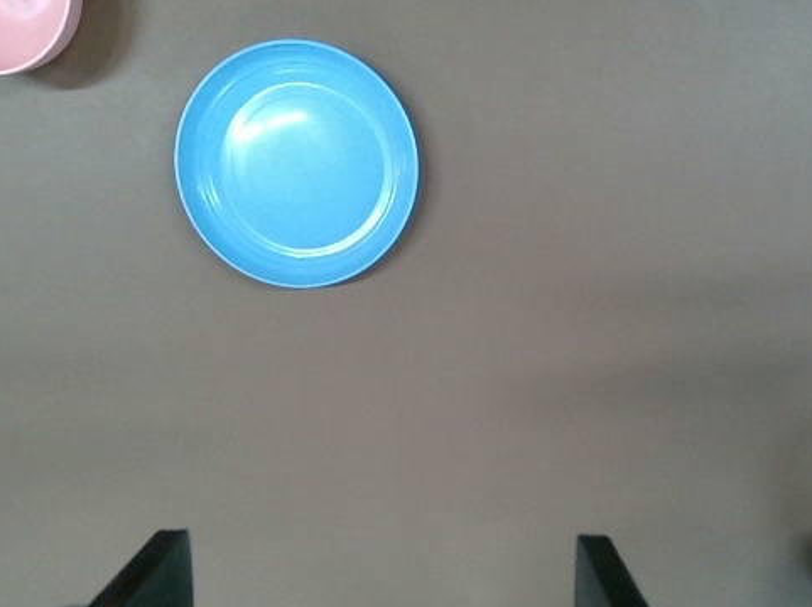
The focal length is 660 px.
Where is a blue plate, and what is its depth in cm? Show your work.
Position in the image: (296, 150)
Edge pixels: (297, 41), (297, 287)
Size in pixels = 287 − 41 = 246 px
Actual size ≈ 20.0 cm
Depth = focal length × actual size / size in pixels = 660 × 20.0 / 246 = 53.7 cm
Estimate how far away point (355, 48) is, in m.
0.534
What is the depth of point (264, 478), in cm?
62.2
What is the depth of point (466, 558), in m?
0.641
